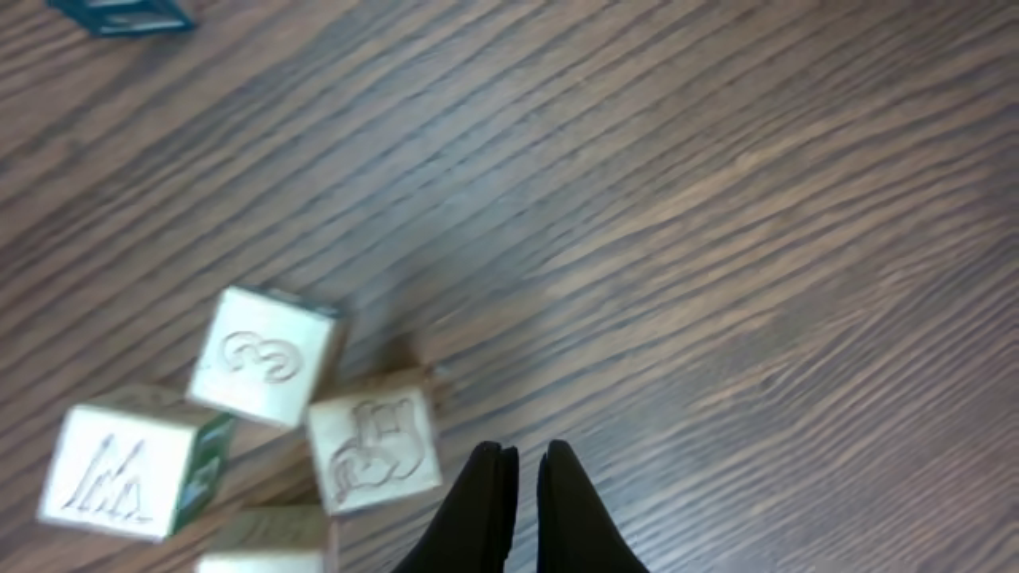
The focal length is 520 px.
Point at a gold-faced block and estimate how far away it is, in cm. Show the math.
Position in the image: (274, 538)
Edge pixels: (215, 539), (327, 539)
Size in pixels = 327 - 215 = 112 px
Actual size: about 2.9 cm
Depth = focal length * actual size / size in pixels = 520 * 2.9 / 112 = 13.5 cm
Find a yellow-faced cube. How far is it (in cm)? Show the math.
Position in the image: (370, 424)
Edge pixels: (314, 456), (432, 427)
Size in pixels = sqrt((432 - 314)^2 + (456 - 427)^2) = 122 px
Actual size: about 3.1 cm
Depth = focal length * actual size / size in pixels = 520 * 3.1 / 122 = 13.2 cm
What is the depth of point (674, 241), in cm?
17.6
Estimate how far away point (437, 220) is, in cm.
16.7
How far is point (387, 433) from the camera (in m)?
0.136
